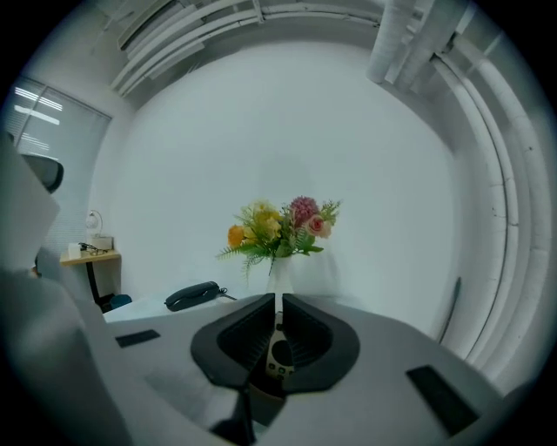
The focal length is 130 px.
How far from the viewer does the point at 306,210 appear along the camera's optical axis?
0.866 feet

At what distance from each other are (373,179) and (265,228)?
487mm

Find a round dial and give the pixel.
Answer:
(278,354)

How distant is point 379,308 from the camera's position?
0.42 meters

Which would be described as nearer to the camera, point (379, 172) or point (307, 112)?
point (379, 172)

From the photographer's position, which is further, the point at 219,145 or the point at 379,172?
the point at 219,145

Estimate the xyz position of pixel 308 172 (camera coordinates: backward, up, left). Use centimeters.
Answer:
(-49.3, 21.2, -11.9)

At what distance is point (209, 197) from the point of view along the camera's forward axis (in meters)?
0.56

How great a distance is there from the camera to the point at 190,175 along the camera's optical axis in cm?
59.3

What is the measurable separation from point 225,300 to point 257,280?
145mm

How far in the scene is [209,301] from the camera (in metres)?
0.40

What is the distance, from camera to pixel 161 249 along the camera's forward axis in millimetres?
619

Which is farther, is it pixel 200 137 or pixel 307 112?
pixel 200 137

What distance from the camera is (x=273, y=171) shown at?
20.34 inches

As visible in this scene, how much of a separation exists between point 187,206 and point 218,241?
25.9cm

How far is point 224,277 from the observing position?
21.06 inches

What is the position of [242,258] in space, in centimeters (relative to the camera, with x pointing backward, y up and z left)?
(-52.5, -13.3, 14.9)

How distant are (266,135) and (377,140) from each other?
50.4 centimetres
